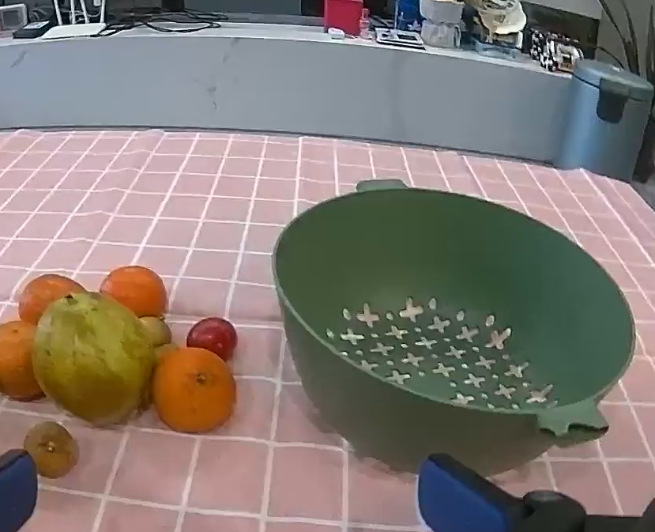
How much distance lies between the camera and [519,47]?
5.842 ft

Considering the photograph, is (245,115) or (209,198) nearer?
(209,198)

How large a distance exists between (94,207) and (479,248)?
12.81 inches

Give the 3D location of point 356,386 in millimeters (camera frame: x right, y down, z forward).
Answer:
(13, 49, 240)

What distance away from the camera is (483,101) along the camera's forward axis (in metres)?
1.74

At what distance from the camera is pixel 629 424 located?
1.075 ft

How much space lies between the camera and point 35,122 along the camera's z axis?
1749mm

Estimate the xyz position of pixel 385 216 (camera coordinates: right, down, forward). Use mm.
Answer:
(37, -32, 374)

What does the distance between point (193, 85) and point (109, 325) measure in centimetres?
158.5

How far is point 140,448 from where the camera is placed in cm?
28.0

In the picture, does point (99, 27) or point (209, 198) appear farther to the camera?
point (99, 27)

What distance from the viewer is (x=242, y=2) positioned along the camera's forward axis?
183.7cm

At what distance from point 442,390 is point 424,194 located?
0.12 meters

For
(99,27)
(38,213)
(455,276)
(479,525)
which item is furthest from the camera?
(99,27)

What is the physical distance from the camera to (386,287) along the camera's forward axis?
39.2 cm

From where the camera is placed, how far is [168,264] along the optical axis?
1.391 feet

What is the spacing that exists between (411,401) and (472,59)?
164.2 cm

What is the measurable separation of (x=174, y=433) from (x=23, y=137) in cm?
50.2

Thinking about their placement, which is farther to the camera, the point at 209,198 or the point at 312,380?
the point at 209,198

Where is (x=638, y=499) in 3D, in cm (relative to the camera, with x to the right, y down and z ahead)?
(17.8, 12.2, 27.9)

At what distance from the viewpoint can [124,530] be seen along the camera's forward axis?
0.783 ft

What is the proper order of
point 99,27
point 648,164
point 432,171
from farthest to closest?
point 648,164, point 99,27, point 432,171

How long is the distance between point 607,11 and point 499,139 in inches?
25.35
